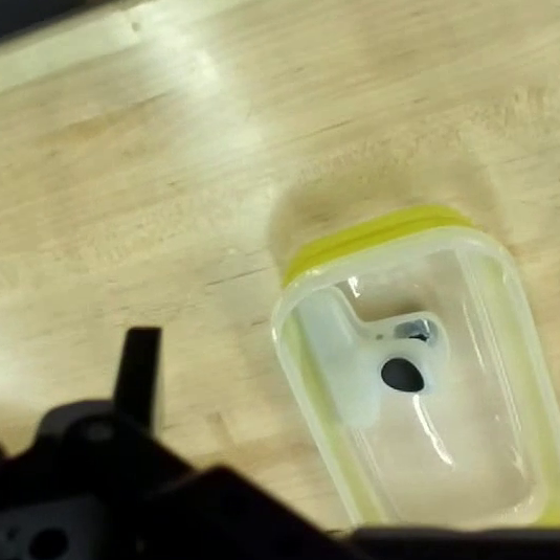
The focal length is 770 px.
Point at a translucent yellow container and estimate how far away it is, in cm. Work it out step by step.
Position in the image: (406, 341)
Edge pixels: (307, 422), (541, 352)
Size in the image = √((541 - 307)² + (422 - 352)²) = 244 px
Real size ≈ 13.3 cm
Depth = focal length × real size / size in the image = 770 × 13.3 / 244 = 42.0 cm
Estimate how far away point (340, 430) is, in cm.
44.1
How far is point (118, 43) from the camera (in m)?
0.357
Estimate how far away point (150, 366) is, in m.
0.138
